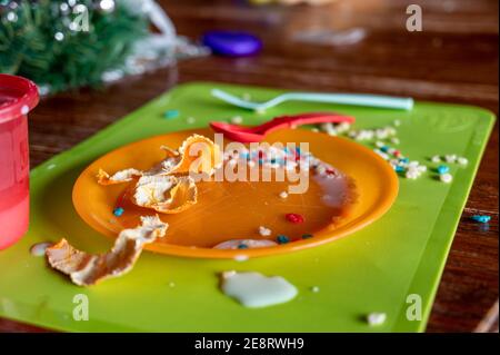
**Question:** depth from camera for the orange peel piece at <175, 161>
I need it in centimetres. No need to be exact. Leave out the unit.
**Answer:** 64

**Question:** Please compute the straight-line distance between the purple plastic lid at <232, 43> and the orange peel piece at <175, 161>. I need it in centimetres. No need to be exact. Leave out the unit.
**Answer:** 34

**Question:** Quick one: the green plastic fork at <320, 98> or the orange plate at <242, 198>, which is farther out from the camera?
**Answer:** green plastic fork

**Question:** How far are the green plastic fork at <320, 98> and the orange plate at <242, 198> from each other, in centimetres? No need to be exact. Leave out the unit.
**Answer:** 20

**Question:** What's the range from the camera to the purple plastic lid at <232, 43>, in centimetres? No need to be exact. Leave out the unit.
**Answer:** 96

